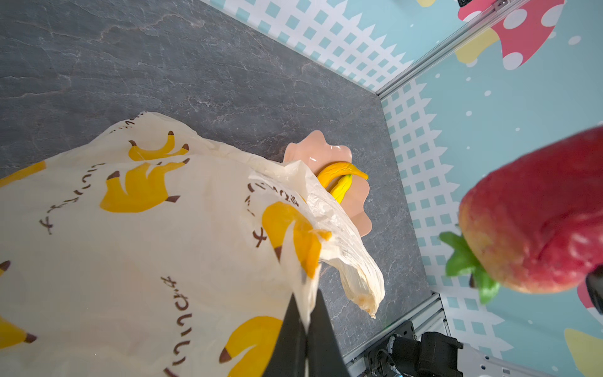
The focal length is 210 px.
Input: Which is nearer to the camera, would you say: the surface at <423, 60> or the surface at <317, 102>?
Output: the surface at <317, 102>
Input: What distance separates the surface at <391, 45> from the camera?
Output: 68.9 cm
Input: The surface at <331, 341> or the surface at <68, 62>, which one's closer?
Output: the surface at <331, 341>
